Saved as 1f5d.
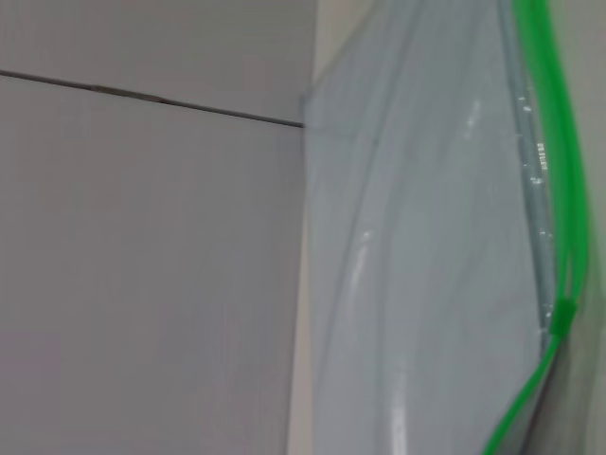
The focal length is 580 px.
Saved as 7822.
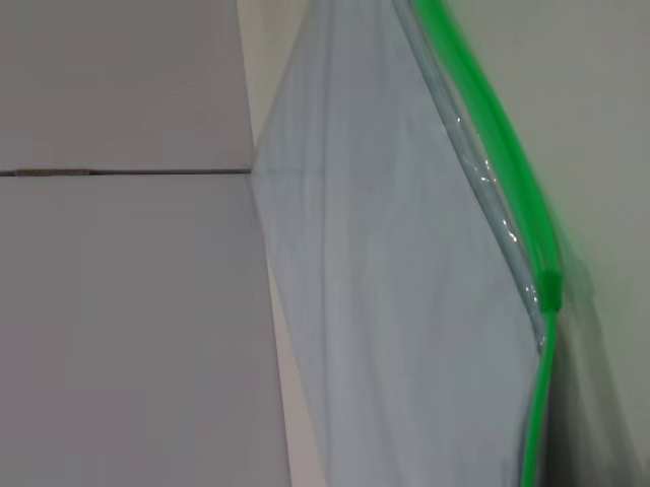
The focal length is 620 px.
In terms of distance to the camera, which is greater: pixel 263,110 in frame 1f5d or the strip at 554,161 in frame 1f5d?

Pixel 263,110 in frame 1f5d is more distant.

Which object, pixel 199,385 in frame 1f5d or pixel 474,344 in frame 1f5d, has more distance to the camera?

Pixel 199,385 in frame 1f5d sits farther back.

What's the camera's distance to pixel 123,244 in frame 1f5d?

About 419 millimeters.

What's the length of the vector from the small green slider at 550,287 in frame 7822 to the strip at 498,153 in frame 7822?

That's roughly 51 millimeters.

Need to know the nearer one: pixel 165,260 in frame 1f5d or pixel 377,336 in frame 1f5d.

Pixel 377,336 in frame 1f5d is closer to the camera.

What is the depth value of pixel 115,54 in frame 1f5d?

405 millimeters or so.

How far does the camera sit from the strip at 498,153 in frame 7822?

217 millimeters from the camera.

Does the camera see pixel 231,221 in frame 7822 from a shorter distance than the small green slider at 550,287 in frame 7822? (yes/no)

no

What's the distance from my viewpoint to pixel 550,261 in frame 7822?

Somewhere near 197 millimeters.

